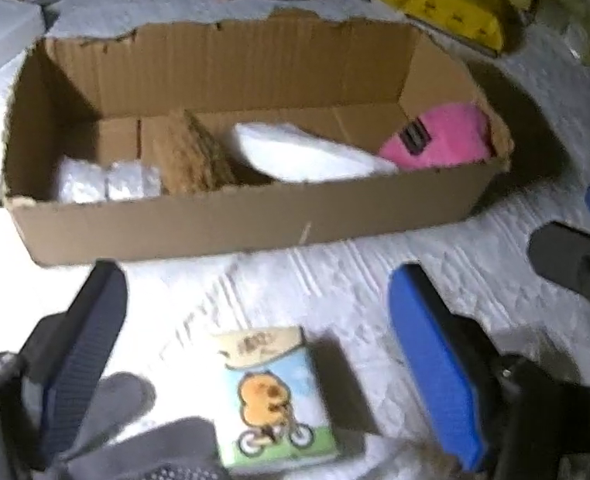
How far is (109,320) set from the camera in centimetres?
10.4

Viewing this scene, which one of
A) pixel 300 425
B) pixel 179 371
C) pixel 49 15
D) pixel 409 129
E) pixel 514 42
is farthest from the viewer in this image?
pixel 514 42

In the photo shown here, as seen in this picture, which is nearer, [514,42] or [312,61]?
[312,61]

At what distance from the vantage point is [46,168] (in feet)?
0.81

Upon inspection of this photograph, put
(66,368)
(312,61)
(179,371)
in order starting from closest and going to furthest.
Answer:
(66,368) < (179,371) < (312,61)

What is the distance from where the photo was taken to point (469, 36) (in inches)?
16.03

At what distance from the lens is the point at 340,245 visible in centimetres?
27.1

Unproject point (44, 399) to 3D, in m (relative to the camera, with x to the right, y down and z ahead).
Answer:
(-0.043, 0.030, 0.072)

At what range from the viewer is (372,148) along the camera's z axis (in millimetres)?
315

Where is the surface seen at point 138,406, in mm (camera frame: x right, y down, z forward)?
(-67, 77, 197)

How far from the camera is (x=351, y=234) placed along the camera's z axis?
0.874ft

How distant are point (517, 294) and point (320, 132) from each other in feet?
0.55

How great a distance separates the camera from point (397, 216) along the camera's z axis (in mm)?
257

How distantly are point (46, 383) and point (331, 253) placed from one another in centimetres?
20.5

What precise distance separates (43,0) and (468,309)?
449 millimetres

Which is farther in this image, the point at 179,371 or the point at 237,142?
the point at 237,142

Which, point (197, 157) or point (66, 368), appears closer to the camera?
point (66, 368)

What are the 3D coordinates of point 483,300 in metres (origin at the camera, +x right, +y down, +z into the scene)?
(0.110, 0.039, 0.262)

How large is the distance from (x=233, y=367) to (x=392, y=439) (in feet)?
0.26

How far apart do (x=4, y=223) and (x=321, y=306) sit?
18.6cm

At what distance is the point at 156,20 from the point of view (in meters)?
0.38

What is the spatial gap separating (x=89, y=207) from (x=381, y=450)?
164 millimetres

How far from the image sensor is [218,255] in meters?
0.26
